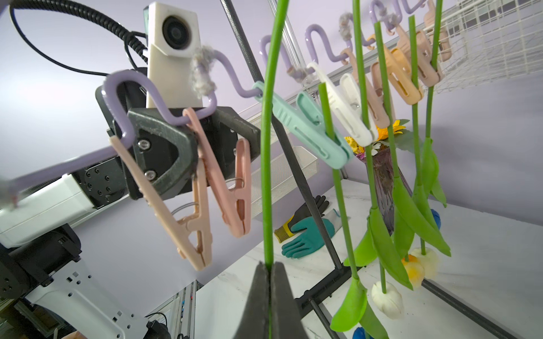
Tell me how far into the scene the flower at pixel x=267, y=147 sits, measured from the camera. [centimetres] 8.8cm.
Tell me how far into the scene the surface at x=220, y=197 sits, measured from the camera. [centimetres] 11.8cm.
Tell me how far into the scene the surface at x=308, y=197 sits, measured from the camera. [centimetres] 38.4cm.
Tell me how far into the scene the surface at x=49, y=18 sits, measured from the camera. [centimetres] 51.5cm.
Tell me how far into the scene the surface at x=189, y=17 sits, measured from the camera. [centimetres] 15.5cm.
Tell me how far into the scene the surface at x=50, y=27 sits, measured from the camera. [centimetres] 51.8cm.
